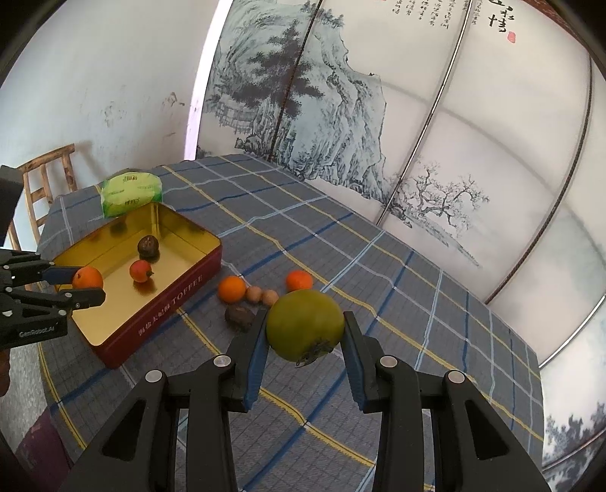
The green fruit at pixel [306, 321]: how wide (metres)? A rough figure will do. 0.04 m.
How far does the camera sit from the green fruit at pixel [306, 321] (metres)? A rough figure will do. 0.10 m.
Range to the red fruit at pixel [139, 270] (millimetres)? 262 mm.
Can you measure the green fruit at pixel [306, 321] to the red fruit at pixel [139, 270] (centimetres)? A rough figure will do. 28 cm.
